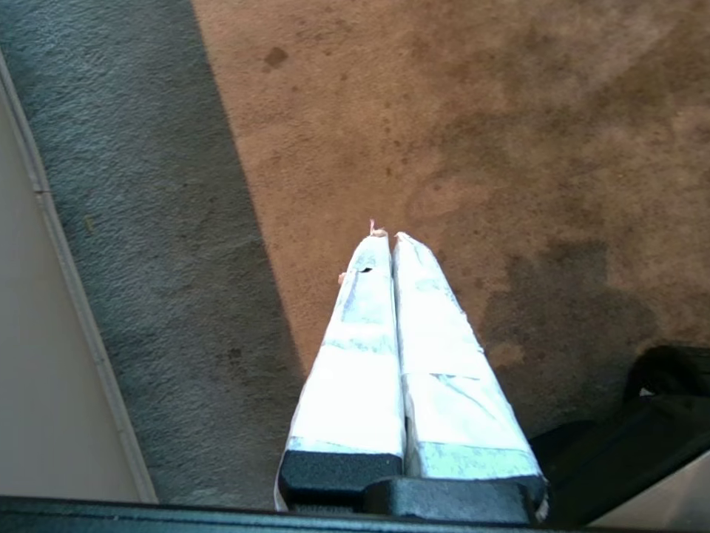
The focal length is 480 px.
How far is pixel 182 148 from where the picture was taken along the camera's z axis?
0.52 metres

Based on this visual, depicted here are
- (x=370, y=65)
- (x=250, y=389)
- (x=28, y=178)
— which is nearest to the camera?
(x=28, y=178)

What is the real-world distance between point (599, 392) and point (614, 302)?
0.11 meters

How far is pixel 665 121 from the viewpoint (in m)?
0.51

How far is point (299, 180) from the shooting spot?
0.52 metres

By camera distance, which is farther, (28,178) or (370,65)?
(370,65)

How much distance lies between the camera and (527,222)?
1.724 ft

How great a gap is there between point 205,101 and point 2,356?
33.7cm

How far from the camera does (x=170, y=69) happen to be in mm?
509

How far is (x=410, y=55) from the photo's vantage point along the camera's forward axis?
0.51 metres

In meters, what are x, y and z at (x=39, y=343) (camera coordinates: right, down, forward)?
(-0.212, 0.051, 0.312)

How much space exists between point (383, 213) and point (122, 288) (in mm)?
308

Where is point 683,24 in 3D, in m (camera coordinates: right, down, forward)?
(0.339, -0.250, 0.500)

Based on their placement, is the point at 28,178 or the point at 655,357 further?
the point at 655,357

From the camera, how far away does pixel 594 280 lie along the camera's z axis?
1.747 ft

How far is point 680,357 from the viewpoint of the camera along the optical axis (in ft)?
1.57

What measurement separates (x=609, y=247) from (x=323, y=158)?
1.080ft

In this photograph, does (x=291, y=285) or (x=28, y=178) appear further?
(x=291, y=285)

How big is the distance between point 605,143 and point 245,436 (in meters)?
0.52

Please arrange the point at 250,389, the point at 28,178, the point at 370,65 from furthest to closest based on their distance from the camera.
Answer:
the point at 250,389 → the point at 370,65 → the point at 28,178

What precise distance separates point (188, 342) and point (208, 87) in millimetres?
284

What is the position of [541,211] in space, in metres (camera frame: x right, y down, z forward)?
(0.202, -0.060, 0.524)

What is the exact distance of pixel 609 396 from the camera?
54.8cm
